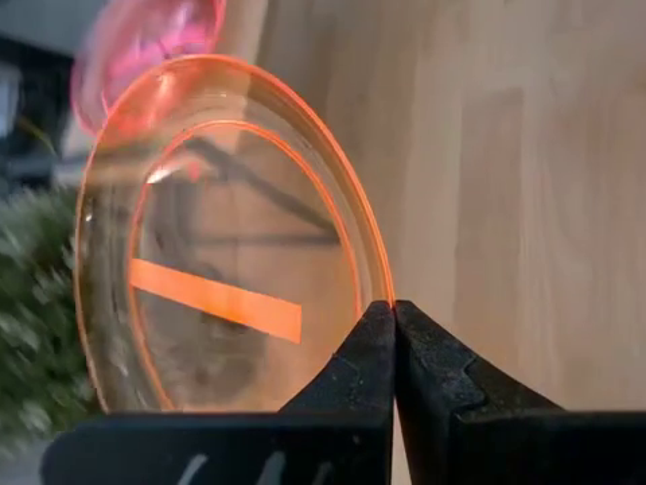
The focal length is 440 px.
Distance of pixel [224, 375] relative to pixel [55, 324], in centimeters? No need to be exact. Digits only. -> 12
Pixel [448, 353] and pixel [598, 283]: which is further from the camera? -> pixel [598, 283]
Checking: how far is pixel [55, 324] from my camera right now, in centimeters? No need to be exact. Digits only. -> 24
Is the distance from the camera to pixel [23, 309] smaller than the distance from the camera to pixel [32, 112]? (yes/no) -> Yes
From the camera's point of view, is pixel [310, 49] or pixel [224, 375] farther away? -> pixel [310, 49]
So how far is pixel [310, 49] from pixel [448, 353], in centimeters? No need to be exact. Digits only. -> 46
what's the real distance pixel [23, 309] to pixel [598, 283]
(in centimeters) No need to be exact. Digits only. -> 34
